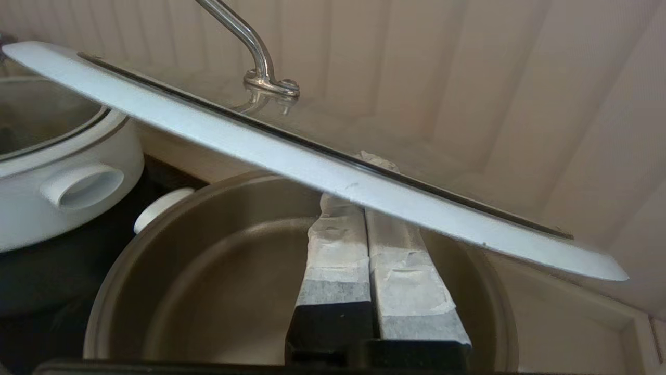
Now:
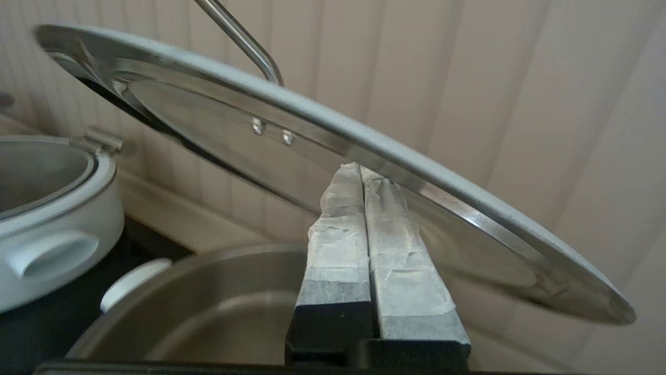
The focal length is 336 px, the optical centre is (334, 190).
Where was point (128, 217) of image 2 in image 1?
[147, 155]
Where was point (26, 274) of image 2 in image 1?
[62, 203]
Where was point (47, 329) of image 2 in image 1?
[87, 254]
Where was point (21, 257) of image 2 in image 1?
[54, 187]
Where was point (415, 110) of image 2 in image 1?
[440, 25]
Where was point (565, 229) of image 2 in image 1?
[592, 147]
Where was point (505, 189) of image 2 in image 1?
[532, 107]
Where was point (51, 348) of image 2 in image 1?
[94, 270]
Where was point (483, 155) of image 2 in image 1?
[510, 71]
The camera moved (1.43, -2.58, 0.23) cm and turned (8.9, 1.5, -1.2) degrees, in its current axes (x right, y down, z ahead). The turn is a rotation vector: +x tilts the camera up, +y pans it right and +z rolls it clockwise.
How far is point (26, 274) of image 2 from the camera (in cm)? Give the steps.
Same point in image 1: (62, 203)
Lens distortion: small
With the camera's turn undone = (62, 203) rotated by (-8.9, -1.5, 1.2) degrees = (41, 251)
Shift in y = 251 - 274 = -23 px
Pixels from centre = 251 - 190 = 61 px
Depth = (focal length × move down - pixels from centre × move ahead) / shift = (336 × (-2.58) - 61 × 0.23) / (-23) = (-866.88 - 14.03) / (-23) = -880.91 / (-23) = 38.3 cm
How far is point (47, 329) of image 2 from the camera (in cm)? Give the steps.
Same point in image 1: (87, 254)
Lens distortion: small
With the camera's turn undone = (87, 254) rotated by (-8.9, -1.5, 1.2) degrees = (60, 306)
Shift in y = 306 - 329 = -23 px
Pixels from centre = 306 - 190 = 116 px
Depth = (focal length × move down - pixels from centre × move ahead) / shift = (336 × (-2.58) - 116 × 0.23) / (-23) = (-866.88 - 26.68) / (-23) = -893.56 / (-23) = 38.9 cm
